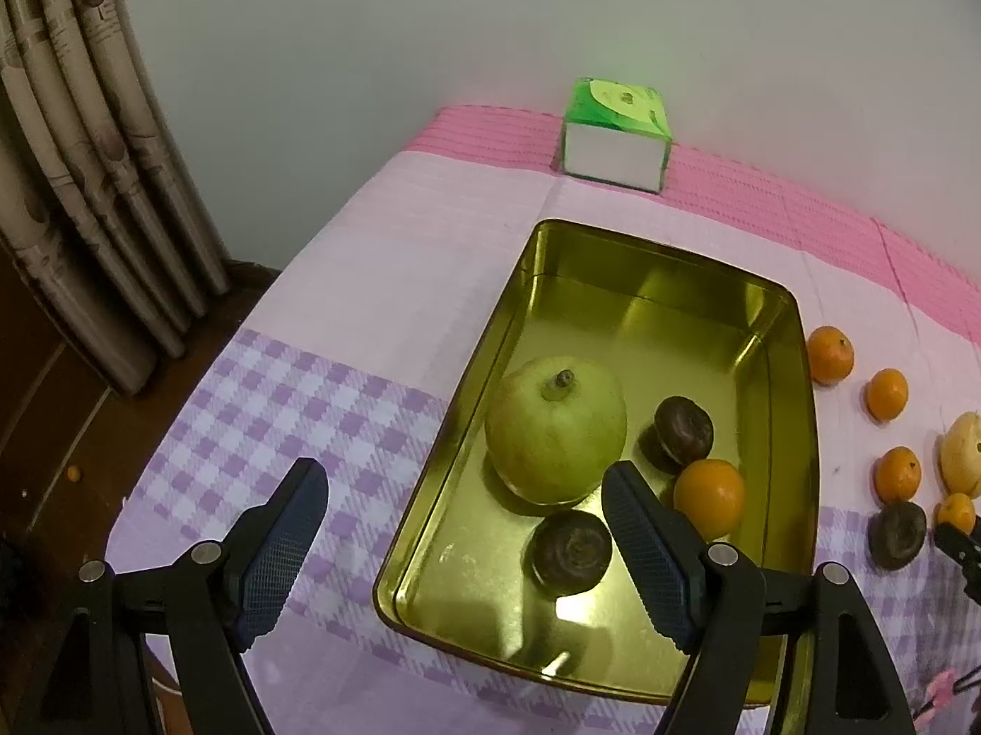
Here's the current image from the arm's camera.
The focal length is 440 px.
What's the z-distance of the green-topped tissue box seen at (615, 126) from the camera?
31.9 cm
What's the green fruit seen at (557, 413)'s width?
6.0 cm
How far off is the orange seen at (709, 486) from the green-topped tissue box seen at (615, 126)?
29.4 cm
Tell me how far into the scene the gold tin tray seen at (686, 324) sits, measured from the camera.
26.2 cm
